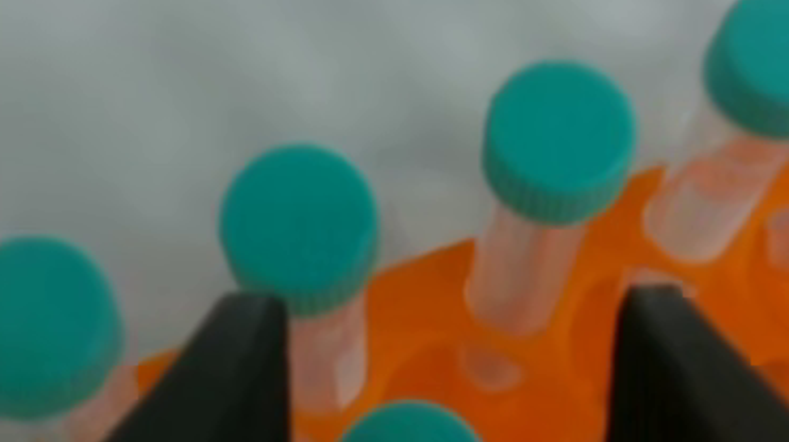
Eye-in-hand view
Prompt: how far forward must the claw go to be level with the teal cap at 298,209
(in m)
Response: The teal cap at 298,209: 0.034 m.

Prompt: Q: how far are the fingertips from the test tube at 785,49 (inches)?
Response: Around 3.0 in, I'd say.

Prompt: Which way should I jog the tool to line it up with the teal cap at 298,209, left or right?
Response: Hmm, left.

